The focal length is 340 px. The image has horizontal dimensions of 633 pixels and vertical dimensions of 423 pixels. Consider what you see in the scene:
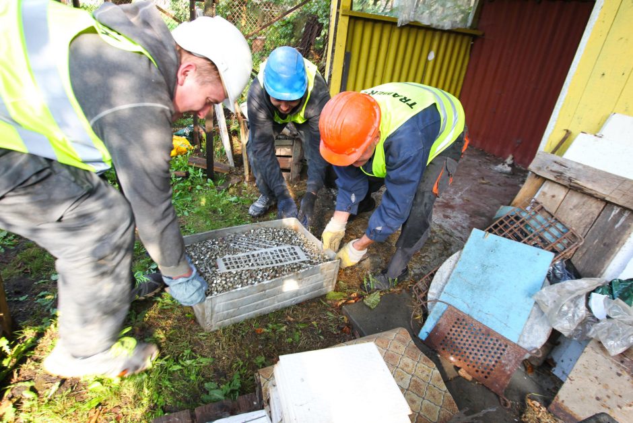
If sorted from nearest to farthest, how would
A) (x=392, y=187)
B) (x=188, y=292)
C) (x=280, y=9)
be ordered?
(x=188, y=292) < (x=392, y=187) < (x=280, y=9)

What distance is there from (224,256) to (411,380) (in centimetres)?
155

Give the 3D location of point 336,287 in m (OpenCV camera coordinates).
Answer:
(0.17, 0.66, 2.90)

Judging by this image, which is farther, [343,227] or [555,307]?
[343,227]

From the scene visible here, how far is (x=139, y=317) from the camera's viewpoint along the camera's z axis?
7.84 ft

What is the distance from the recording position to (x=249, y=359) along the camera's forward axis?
2240 mm

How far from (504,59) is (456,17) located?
100cm

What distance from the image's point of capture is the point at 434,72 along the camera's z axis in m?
5.51

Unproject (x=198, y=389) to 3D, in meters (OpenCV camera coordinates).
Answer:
(-0.71, 1.08, 2.04)

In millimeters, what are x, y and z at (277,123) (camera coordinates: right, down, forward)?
(-415, -937, 3602)

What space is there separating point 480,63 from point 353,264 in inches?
180

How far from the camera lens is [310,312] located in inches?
104

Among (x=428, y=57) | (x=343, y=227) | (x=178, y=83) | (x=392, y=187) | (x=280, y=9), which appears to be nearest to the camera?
(x=178, y=83)

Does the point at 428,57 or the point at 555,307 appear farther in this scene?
the point at 428,57

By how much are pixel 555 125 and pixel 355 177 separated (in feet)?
5.73

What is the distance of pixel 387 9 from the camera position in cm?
469

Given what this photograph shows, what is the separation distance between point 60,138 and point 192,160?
306cm

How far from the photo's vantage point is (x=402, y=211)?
7.88 ft

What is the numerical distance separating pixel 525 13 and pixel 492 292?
4603 millimetres

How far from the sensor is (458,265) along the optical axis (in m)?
2.60

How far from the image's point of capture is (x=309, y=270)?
245 centimetres

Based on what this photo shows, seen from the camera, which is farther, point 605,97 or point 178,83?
point 605,97

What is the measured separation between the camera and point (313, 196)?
3502 millimetres
